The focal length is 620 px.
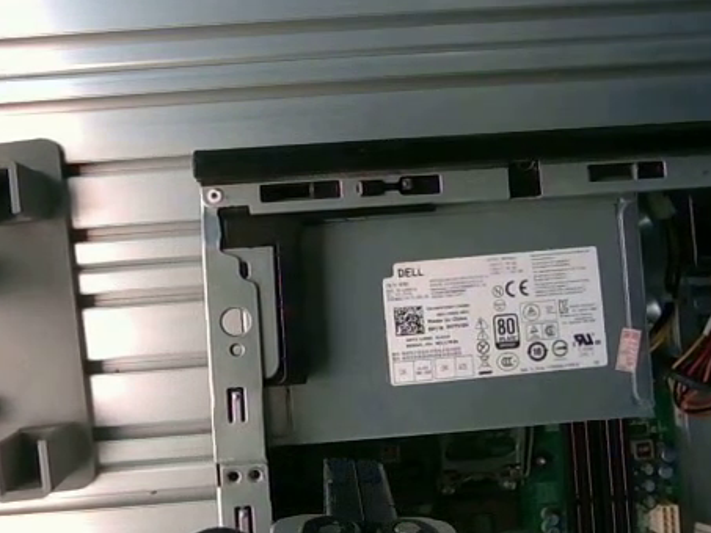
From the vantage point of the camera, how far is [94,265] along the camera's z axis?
361 millimetres

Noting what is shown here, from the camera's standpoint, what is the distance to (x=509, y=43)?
38.8 cm

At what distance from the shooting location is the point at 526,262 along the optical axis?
224 millimetres

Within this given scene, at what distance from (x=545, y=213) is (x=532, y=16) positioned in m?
0.219

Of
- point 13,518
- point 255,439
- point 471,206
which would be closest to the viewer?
point 255,439

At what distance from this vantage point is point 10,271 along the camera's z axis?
35.0 centimetres

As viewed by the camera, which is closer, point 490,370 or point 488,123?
point 490,370

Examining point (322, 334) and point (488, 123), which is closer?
point (322, 334)

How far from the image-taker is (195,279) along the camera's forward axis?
36.7 centimetres

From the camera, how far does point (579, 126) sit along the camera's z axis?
392 mm

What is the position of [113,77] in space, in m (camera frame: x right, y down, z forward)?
(-0.147, -0.115, 0.363)

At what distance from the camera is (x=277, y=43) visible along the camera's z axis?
1.225 feet

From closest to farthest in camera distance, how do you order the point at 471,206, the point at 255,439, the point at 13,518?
the point at 255,439
the point at 471,206
the point at 13,518

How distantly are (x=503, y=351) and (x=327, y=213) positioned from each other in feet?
0.257

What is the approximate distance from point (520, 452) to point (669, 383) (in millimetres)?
89

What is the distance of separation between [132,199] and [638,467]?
13.16 inches

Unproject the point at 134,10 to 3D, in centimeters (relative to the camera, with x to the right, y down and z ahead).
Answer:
(-13.5, -15.7, 36.5)

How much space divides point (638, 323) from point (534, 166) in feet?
0.223

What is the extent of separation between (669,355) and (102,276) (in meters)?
0.338

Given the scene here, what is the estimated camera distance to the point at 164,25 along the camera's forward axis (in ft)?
1.202

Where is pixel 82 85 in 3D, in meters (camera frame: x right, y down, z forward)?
(-0.165, -0.110, 0.361)

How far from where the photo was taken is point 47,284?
35.3 centimetres
